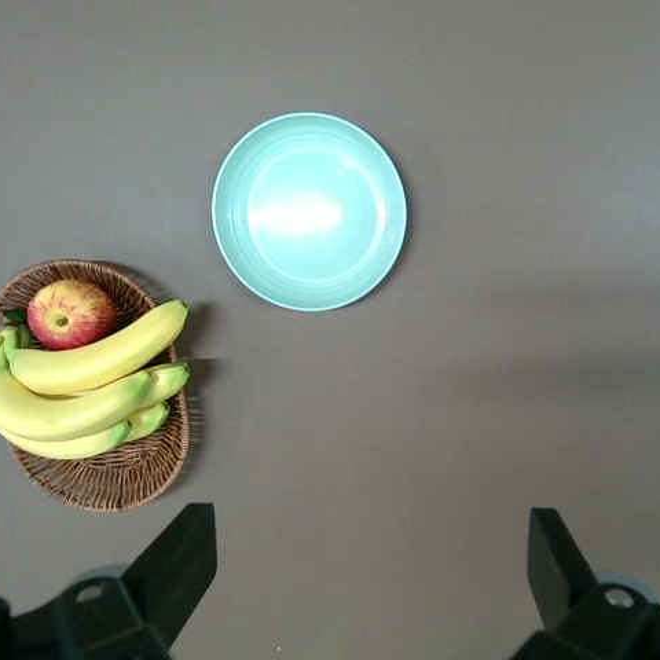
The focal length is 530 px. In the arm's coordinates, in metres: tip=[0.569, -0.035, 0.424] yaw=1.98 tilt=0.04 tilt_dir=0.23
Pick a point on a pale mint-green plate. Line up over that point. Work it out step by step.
Pale mint-green plate: pixel (311, 211)
Spot straight below the gripper: (400, 343)
Offset right in the picture ≈ -0.091 m
Offset up in the picture ≈ 0.145 m
Picture right, in the arm's axes = (cos(yaw), sin(yaw)) = (cos(1.98), sin(1.98)) = (-0.398, 0.917)
Picture up, in the arm's axes = (-sin(yaw), cos(yaw)) = (-0.917, -0.398)
Move = offset right · picture right + offset up · picture up = -0.091 · (-0.398, 0.917) + 0.145 · (-0.917, -0.398) = (-0.097, -0.141) m
New position = tip + move = (0.569, -0.035) + (-0.097, -0.141) = (0.472, -0.176) m
Length of the move = √((-0.097)² + (-0.141)²) = 0.171 m
Lined up before moving (within 0.02 m)? 0.171 ≥ 0.02, so no
